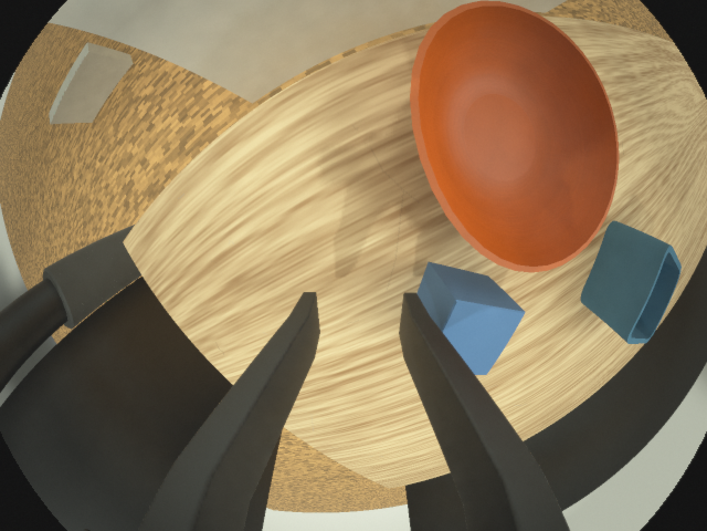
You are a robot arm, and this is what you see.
[INFO] Euclidean the bowl at (x=514, y=134)–the spot at pixel (x=388, y=416): 0.25 m.
[INFO] the bin at (x=614, y=282) depth estimate: 0.11 m.
[INFO] the spot at pixel (x=431, y=64) range from camera: 0.07 m.
